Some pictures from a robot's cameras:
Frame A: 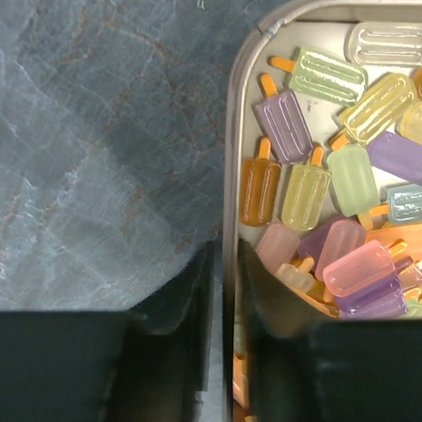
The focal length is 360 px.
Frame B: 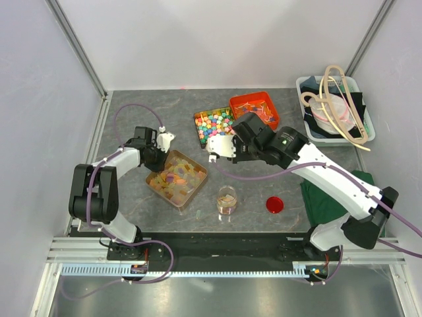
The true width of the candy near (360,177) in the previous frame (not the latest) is 1.7 cm.
